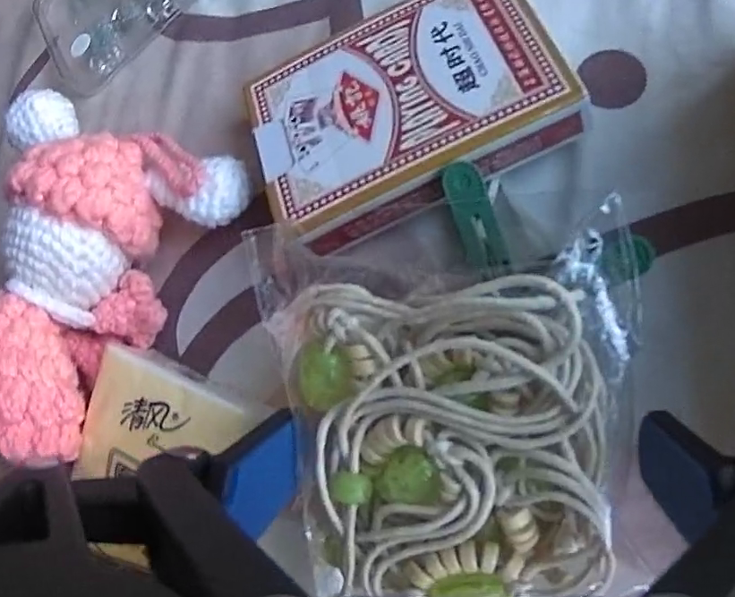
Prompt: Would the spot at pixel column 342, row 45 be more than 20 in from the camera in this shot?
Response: No.

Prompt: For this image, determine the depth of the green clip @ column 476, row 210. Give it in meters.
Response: 0.162

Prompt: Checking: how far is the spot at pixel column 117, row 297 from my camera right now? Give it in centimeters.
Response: 19.3

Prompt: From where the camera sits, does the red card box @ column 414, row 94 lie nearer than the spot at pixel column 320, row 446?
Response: No.

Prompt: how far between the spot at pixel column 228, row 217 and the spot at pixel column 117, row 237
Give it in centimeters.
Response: 3.4

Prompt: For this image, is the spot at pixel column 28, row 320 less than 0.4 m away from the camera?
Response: Yes.

